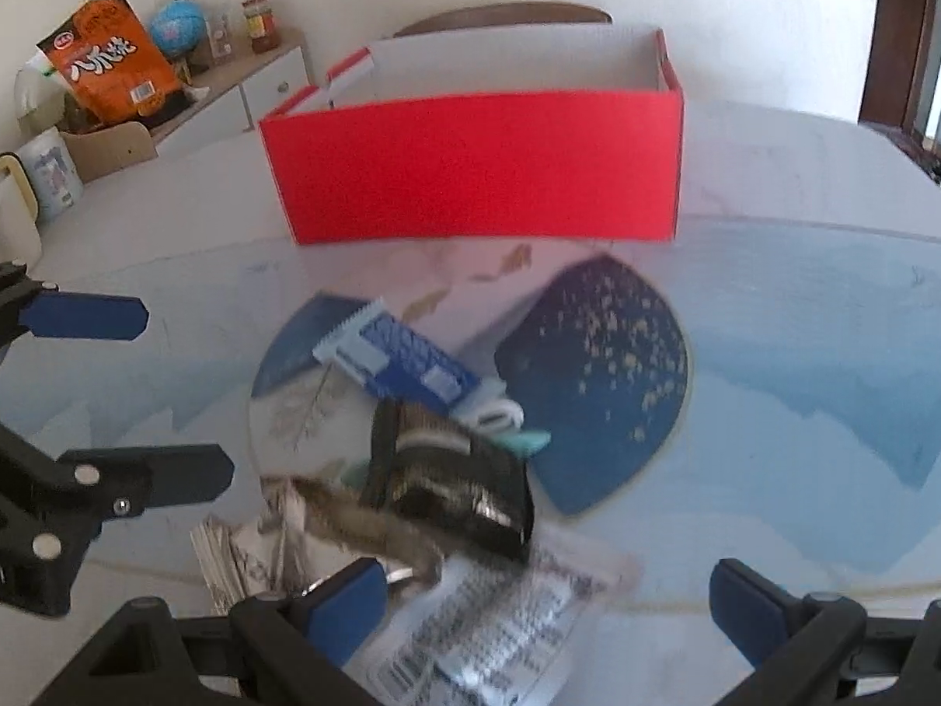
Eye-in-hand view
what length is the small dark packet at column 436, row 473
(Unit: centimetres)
6.5 centimeters
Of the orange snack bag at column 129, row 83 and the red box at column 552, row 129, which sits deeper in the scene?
the orange snack bag
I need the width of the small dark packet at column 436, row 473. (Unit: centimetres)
3.8 centimeters
